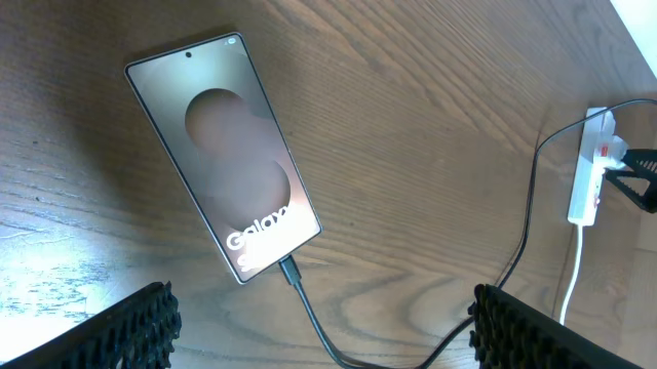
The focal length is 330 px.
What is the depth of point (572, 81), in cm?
54.9
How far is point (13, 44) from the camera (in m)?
0.171
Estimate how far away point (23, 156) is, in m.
0.176
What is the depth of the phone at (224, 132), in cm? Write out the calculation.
Actual size ≈ 16.1 cm
Opposite edges: (180, 49), (288, 253)
Size in the image = √((288 − 180)² + (253 − 49)²) = 231 px
Depth = focal length × actual size ÷ size in the image = 330 × 16.1 ÷ 231 = 23.0 cm
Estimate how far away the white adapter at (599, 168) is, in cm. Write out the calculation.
Actual size ≈ 20.2 cm
Opposite edges: (590, 225), (609, 112)
Size in the image = √((609 − 590)² + (225 − 112)²) = 115 px
Depth = focal length × actual size ÷ size in the image = 330 × 20.2 ÷ 115 = 58.0 cm
